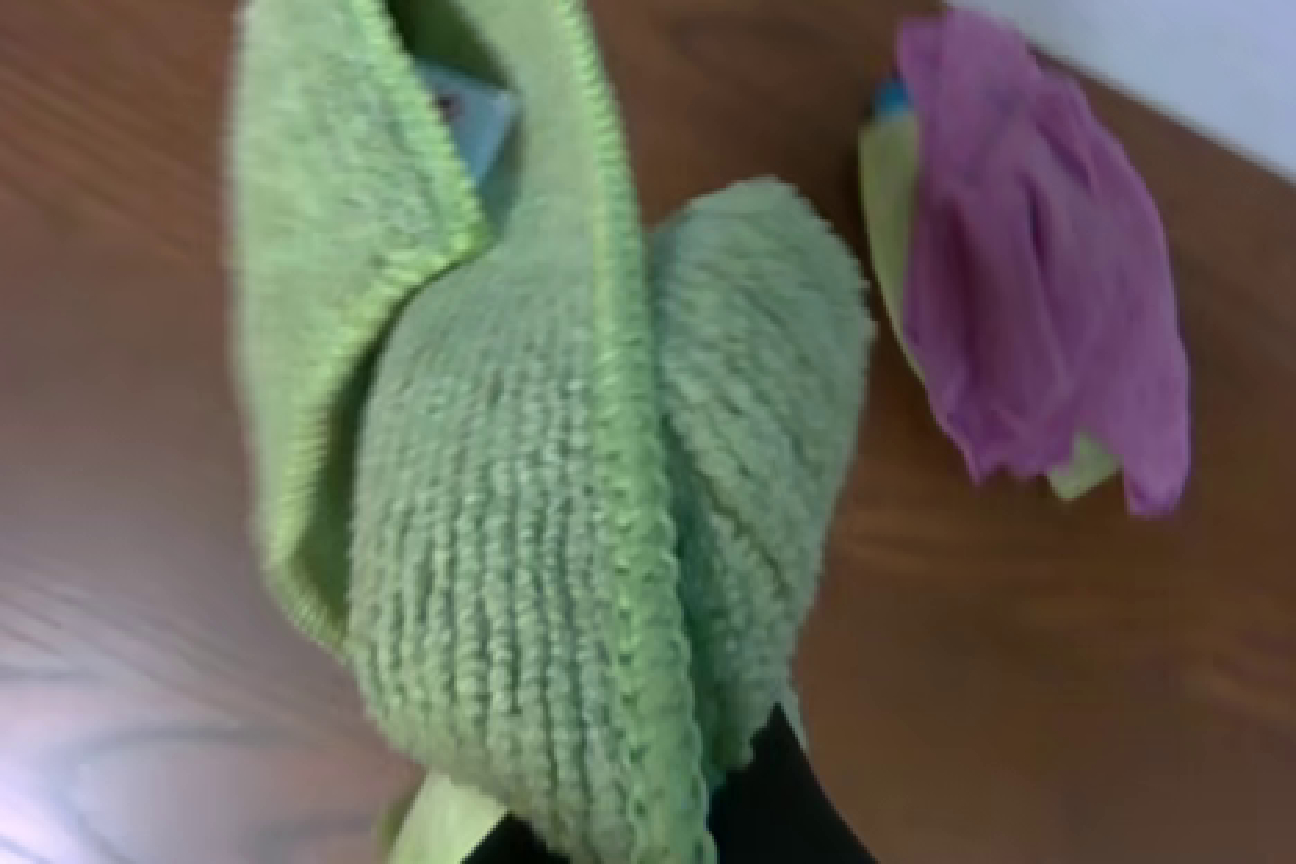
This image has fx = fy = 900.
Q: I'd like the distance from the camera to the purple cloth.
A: roughly 43.6 cm
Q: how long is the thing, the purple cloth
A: roughly 22.7 cm
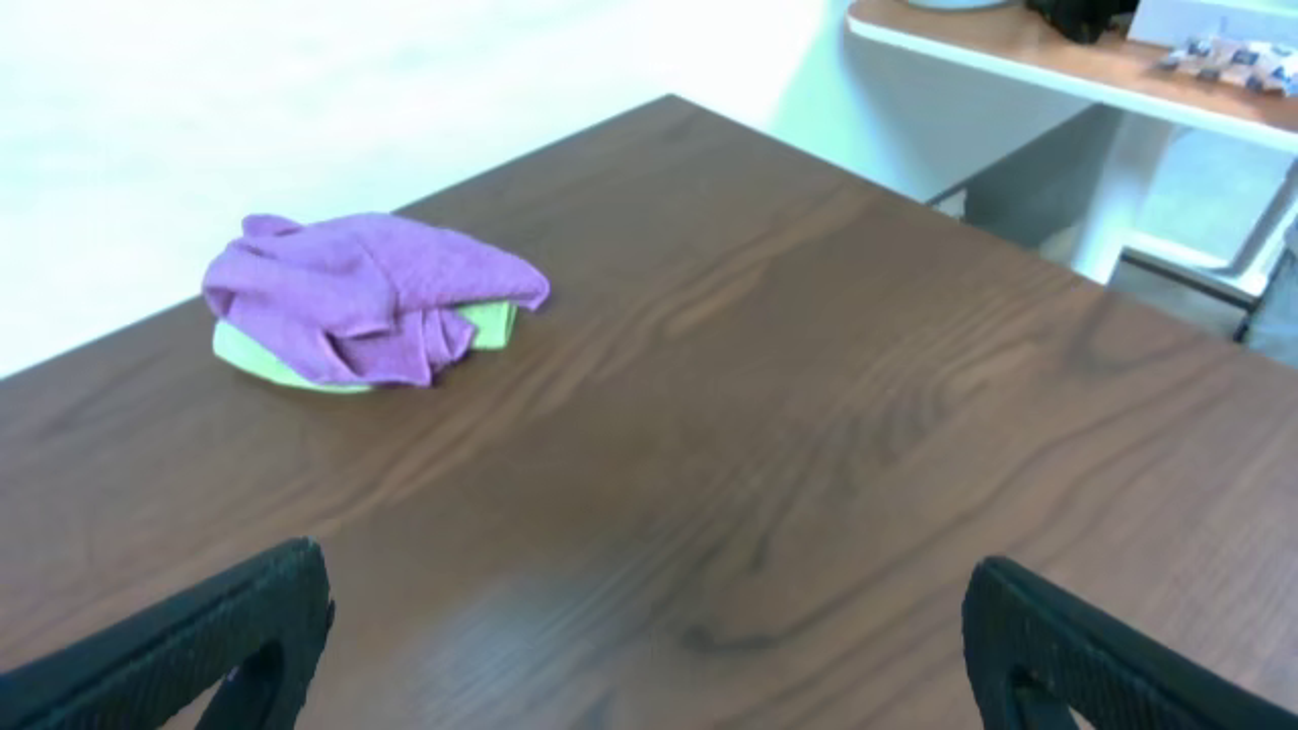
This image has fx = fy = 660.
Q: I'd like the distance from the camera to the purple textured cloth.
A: roughly 43.8 cm
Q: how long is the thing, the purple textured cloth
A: roughly 22.9 cm
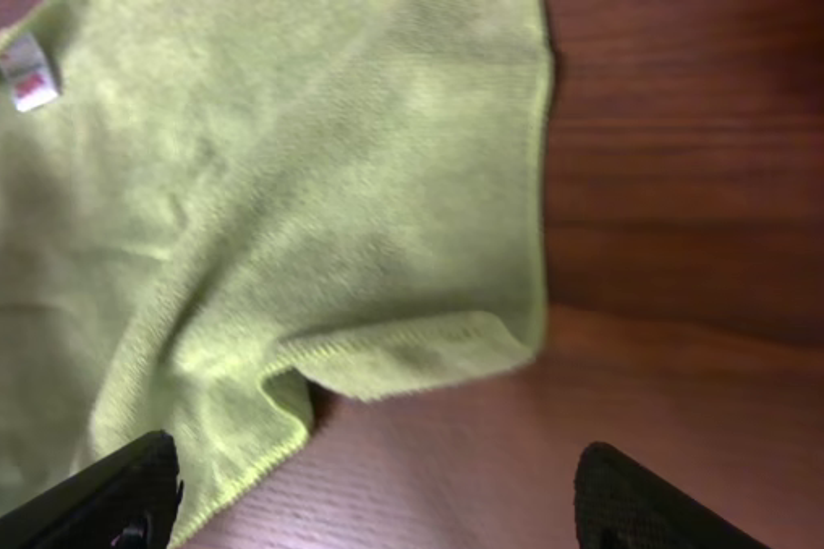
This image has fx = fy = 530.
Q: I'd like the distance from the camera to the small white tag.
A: roughly 25.8 cm
